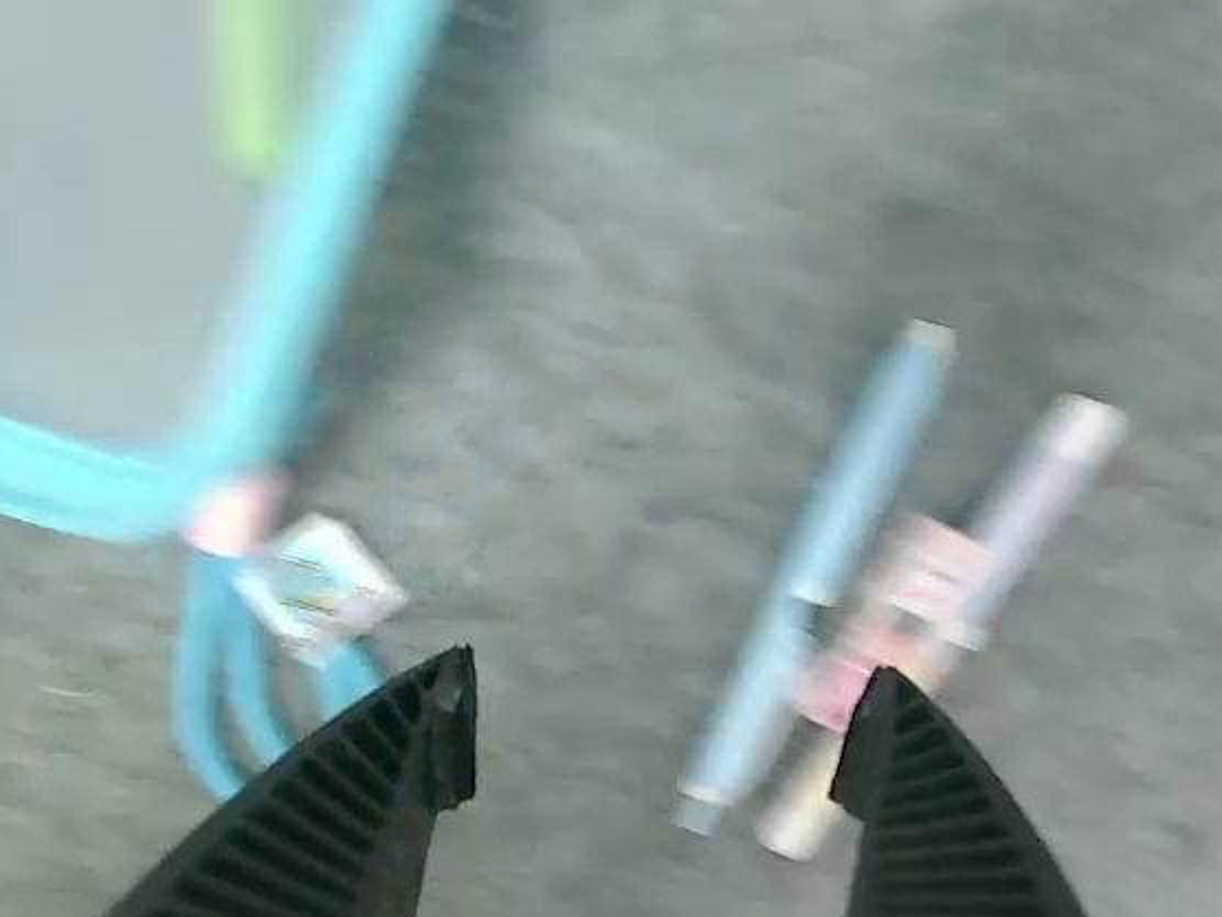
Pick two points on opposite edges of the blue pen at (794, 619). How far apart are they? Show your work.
Actual size ≈ 15.0 cm
Edge pixels: (697, 832), (931, 323)
Size in the image = √((931 − 697)² + (832 − 323)²) = 560 px
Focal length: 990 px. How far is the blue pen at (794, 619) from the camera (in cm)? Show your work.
Depth = focal length × actual size / size in the image = 990 × 15.0 / 560 = 26.5 cm
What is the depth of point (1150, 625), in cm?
27.4
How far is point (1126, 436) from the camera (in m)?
0.259
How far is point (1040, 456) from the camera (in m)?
0.258
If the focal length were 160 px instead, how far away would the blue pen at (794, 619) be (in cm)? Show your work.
Depth = focal length × actual size / size in the image = 160 × 15.0 / 560 = 4.3 cm
